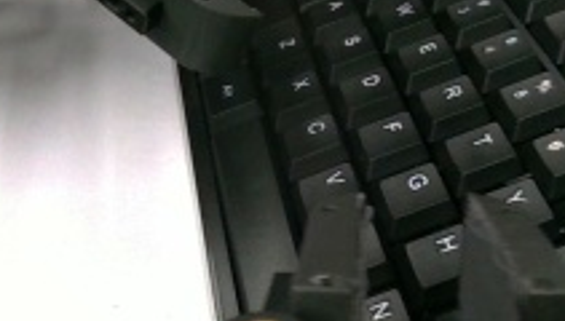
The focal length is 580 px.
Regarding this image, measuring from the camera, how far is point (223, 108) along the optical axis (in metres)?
0.178

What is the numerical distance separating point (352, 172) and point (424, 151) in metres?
0.019

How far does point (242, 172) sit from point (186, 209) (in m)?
0.028

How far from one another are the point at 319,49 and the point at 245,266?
0.076 m

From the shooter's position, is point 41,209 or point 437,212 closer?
point 437,212

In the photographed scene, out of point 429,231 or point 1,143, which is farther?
point 1,143

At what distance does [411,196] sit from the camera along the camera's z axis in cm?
13.7

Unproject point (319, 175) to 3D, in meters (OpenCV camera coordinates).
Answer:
(0.010, 0.004, 0.151)

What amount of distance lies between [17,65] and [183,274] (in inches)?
5.32

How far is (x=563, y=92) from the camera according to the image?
0.142 metres

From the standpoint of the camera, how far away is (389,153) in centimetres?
14.7

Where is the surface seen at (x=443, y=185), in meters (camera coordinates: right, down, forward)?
(0.039, 0.006, 0.136)

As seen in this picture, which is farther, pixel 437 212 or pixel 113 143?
pixel 113 143

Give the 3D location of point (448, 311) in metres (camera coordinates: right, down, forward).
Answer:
(0.035, 0.032, 0.119)

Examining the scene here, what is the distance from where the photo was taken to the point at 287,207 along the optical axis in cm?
15.1

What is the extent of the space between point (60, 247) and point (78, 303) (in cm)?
2.3

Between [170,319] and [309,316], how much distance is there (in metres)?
0.096

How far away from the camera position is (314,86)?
17.2cm

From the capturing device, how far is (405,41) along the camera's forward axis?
0.574 ft

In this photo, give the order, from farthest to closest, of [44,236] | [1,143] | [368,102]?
[1,143], [44,236], [368,102]

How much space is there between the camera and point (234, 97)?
179mm

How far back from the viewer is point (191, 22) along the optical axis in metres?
0.134

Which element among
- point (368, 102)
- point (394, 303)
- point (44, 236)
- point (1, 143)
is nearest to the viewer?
point (394, 303)
